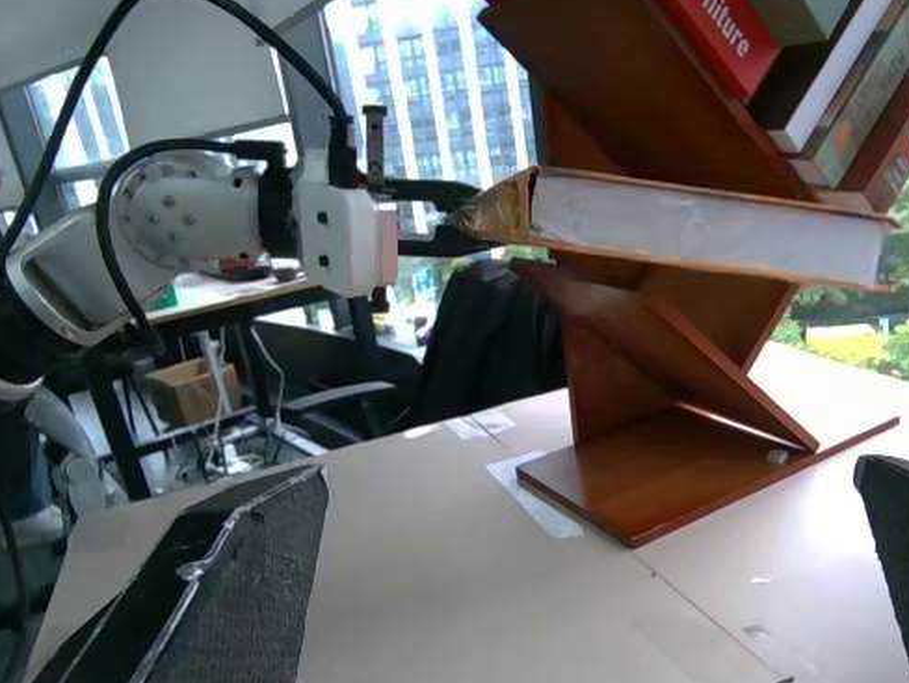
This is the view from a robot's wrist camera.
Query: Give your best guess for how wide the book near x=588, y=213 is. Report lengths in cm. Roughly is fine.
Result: The width across the book near x=588, y=213 works out to 4 centimeters.
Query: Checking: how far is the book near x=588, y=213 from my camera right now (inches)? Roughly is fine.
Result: The camera sees the book near x=588, y=213 at a depth of 14 inches.
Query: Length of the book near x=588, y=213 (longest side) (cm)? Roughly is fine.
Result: At full length, the book near x=588, y=213 measures close to 21 centimeters.
